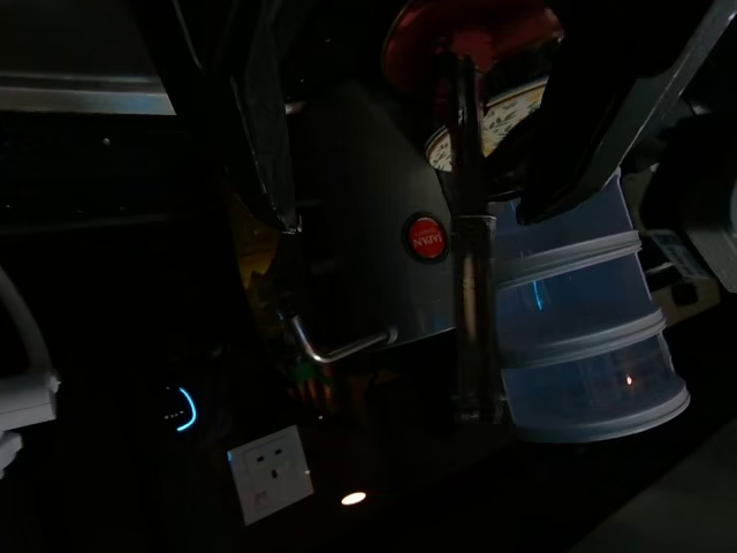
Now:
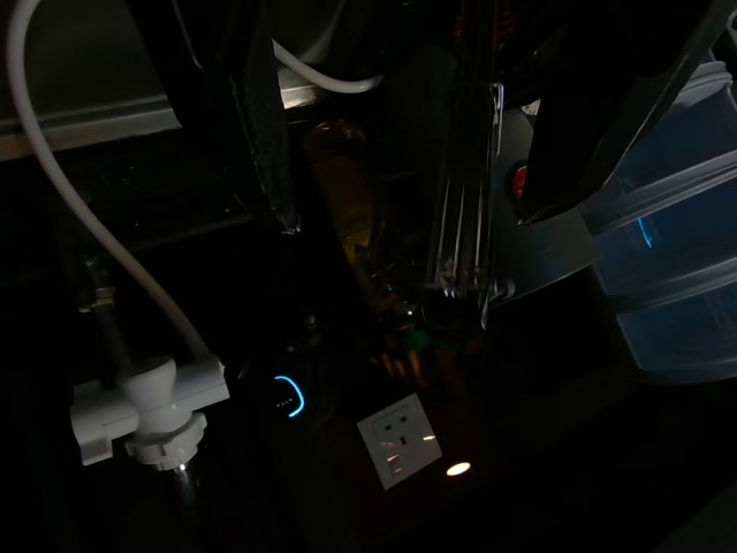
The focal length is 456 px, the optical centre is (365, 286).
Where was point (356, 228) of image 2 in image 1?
[258, 249]
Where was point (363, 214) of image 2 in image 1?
[268, 236]
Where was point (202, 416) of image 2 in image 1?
[16, 437]
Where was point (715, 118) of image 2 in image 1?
[606, 202]
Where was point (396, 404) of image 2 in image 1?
[274, 435]
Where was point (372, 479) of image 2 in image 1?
[236, 512]
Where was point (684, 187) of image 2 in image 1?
[572, 259]
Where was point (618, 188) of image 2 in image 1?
[517, 250]
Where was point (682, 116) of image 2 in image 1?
hidden
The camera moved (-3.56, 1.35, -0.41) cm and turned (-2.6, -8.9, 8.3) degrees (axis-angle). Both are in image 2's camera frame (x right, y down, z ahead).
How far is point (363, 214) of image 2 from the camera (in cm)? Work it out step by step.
Same point in image 1: (268, 236)
Lens distortion: small
With the camera's turn undone = (268, 236) rotated by (2.6, 8.9, -8.3) degrees = (332, 226)
Shift in x = 332 - 363 = -31 px
Pixels from centre = 332 - 365 = -33 px
Depth = (focal length · move right - pixels from centre · move ahead) / shift = (456 · (-3.56) - (-33) · (-0.41)) / (-31) = (-1623.36 - 13.53) / (-31) = -1636.89 / (-31) = 52.8 cm
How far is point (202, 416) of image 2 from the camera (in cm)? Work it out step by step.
Same point in image 1: (16, 437)
Lens distortion: small
With the camera's turn undone = (16, 437) rotated by (2.6, 8.9, -8.3) degrees = (141, 440)
Shift in x = 141 - 202 = -61 px
Pixels from centre = 141 - 365 = -224 px
Depth = (focal length · move right - pixels from centre · move ahead) / shift = (456 · (-3.56) - (-224) · (-0.41)) / (-61) = (-1623.36 - 91.84) / (-61) = -1715.2 / (-61) = 28.1 cm
